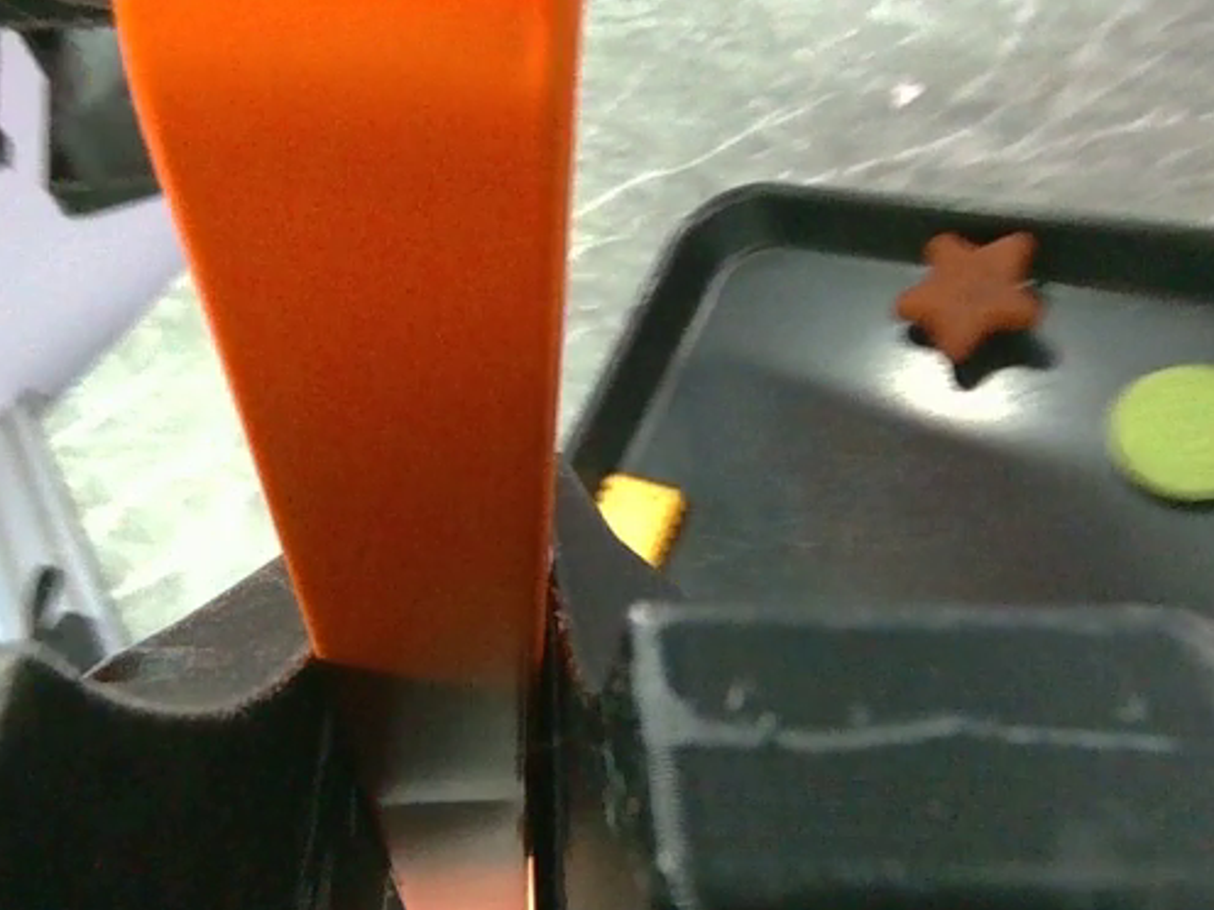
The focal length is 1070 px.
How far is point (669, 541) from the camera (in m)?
0.404
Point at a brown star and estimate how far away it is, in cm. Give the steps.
Position in the image: (968, 302)
Edge pixels: (896, 301), (1036, 296)
Apparent span = sqrt((1036 - 896)**2 + (301 - 296)**2) = 140 px
Real span ~ 4.7 cm
Depth = focal length * real span / apparent span = 1070 * 4.7 / 140 = 35.9 cm
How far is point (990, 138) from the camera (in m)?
0.430
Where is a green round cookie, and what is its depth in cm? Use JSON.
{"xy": [1193, 417], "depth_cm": 32.8}
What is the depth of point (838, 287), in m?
0.427
